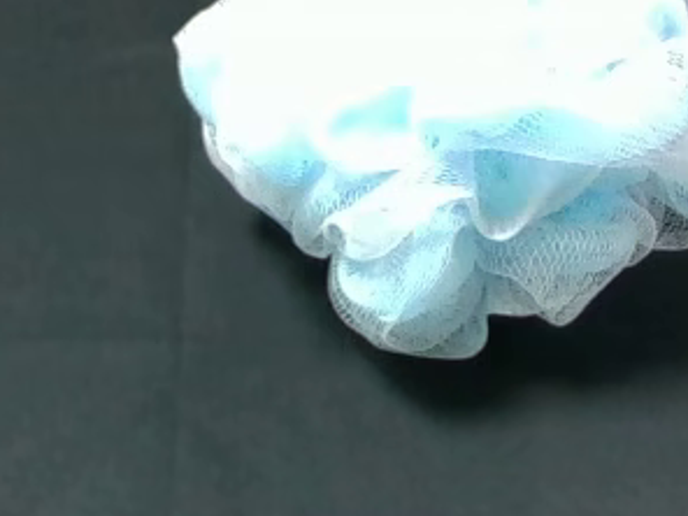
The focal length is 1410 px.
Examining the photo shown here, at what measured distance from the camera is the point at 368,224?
1.154 feet

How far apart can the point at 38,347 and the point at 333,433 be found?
0.290 feet

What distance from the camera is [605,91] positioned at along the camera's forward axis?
33.5cm

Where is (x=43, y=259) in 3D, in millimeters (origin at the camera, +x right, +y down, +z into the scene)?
(-89, 0, 418)

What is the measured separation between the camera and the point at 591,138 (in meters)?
0.334

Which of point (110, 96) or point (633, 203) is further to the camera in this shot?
point (110, 96)

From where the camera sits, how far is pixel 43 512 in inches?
14.61

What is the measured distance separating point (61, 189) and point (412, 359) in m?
0.121

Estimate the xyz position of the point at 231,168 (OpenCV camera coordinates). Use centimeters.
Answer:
(-2.9, -2.3, 36.9)

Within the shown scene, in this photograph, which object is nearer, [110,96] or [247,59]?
[247,59]

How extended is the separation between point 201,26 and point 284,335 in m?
0.090

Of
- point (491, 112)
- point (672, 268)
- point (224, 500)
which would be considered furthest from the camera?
point (672, 268)

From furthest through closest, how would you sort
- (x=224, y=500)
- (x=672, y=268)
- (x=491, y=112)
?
1. (x=672, y=268)
2. (x=224, y=500)
3. (x=491, y=112)

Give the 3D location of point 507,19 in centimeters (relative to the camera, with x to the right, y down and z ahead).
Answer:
(3.8, -5.6, 33.9)

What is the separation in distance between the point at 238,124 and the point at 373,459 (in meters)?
0.098

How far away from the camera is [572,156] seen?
336 millimetres

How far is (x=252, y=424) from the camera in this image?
0.388 m

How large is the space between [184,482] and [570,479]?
0.104m

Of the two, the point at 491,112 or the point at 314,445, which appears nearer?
the point at 491,112

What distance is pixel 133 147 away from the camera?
44.3cm

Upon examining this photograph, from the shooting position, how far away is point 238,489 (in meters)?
0.376

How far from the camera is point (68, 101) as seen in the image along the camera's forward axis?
1.486 feet

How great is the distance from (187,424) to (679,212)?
0.146 m
